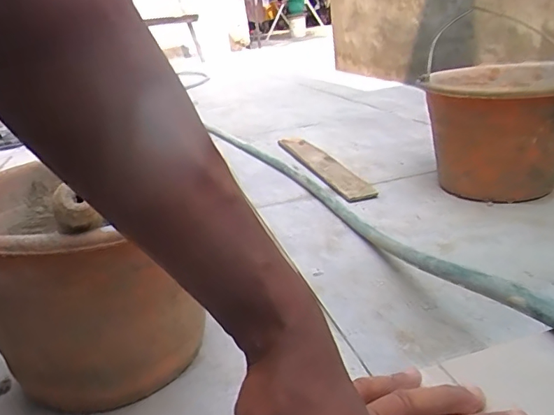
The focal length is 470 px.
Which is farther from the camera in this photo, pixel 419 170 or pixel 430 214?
pixel 419 170

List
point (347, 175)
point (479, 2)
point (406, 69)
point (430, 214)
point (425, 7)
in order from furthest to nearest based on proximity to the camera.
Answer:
point (406, 69)
point (425, 7)
point (479, 2)
point (347, 175)
point (430, 214)

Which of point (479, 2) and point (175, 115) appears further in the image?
point (479, 2)

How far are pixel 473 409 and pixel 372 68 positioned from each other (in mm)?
2117

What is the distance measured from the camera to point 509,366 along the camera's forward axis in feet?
0.999

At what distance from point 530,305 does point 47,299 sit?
366mm

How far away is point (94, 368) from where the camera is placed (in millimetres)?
420

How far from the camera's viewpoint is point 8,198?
0.528 metres

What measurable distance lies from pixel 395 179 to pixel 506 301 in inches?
25.00

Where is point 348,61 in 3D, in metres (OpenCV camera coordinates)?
(0.362, -0.736, 2.397)

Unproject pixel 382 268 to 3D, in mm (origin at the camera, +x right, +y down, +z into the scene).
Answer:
(139, 81, 629)

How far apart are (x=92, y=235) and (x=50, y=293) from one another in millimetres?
70

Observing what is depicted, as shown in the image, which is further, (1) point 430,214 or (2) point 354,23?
(2) point 354,23

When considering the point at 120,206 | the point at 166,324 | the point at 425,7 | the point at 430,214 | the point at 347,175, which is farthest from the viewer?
the point at 425,7

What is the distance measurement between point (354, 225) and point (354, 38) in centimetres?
179.0

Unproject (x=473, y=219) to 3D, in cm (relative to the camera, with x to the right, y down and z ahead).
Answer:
(30.4, 1.8, 73.2)

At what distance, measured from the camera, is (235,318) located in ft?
0.731

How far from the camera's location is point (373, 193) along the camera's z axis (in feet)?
2.738

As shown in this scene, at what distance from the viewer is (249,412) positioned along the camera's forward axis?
8.38 inches

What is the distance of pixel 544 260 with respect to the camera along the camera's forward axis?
0.631 meters

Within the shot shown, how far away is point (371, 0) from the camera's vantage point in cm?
206.7

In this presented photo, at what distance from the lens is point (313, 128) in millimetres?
1459

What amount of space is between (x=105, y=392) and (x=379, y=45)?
6.540ft
